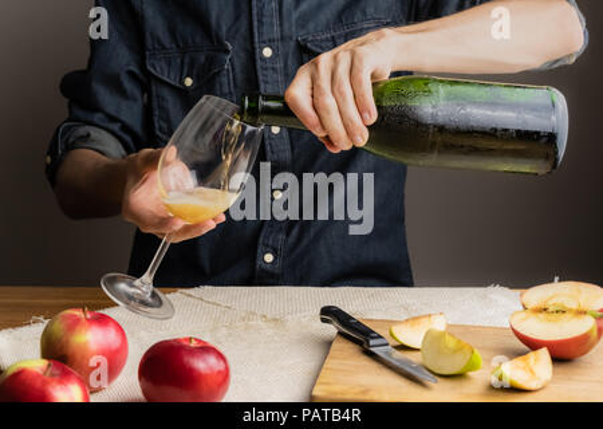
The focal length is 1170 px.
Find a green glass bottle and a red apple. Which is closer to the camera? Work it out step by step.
Green glass bottle: pixel (453, 122), depth: about 109.7 cm
Red apple: pixel (184, 372), depth: about 94.2 cm
Depths: 94.2 < 109.7
Closer to the camera: red apple
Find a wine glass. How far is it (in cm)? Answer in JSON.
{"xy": [192, 189], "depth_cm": 108.1}
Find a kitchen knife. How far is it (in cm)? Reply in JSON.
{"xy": [373, 342], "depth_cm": 107.4}
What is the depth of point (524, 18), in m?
1.30
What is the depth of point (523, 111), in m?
1.08
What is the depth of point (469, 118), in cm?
108.9
